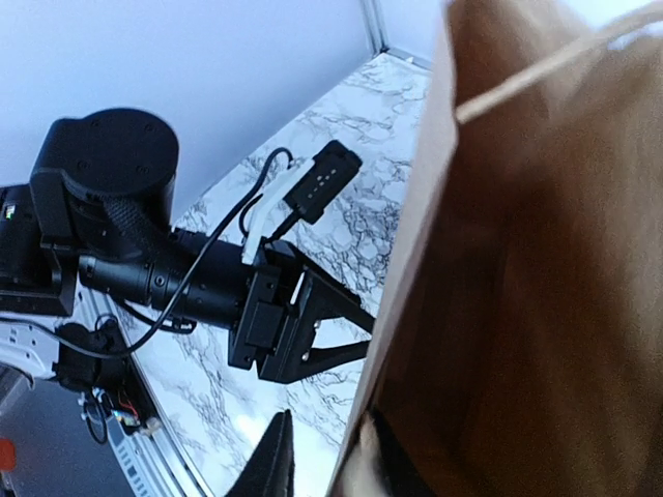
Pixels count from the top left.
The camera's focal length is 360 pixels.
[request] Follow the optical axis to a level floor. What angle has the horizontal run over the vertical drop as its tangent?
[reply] Approximately 30 deg
